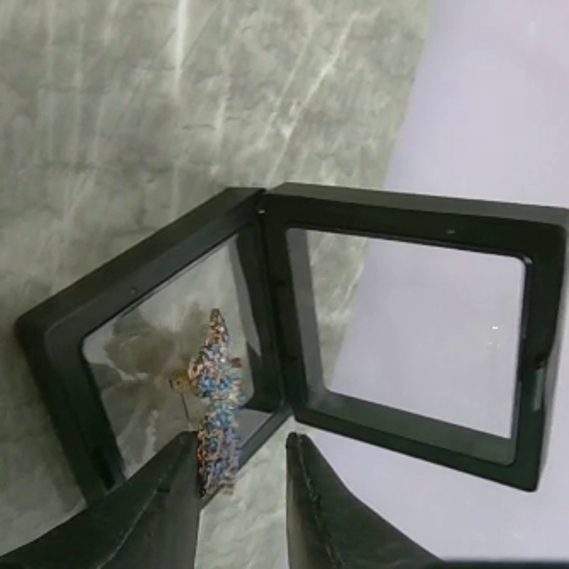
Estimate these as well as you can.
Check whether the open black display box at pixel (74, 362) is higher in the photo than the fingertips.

Yes.

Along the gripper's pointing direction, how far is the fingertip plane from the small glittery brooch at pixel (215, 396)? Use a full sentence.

The fingertips would draw even with the small glittery brooch at pixel (215, 396) after a forward move of 16 millimetres.

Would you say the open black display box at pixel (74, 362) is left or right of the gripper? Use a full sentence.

The open black display box at pixel (74, 362) lies to the gripper's left.

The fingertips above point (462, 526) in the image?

Yes.

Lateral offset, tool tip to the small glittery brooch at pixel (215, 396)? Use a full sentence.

Relative to the jaws, the side-to-side position of the small glittery brooch at pixel (215, 396) is 7 millimetres to the left.

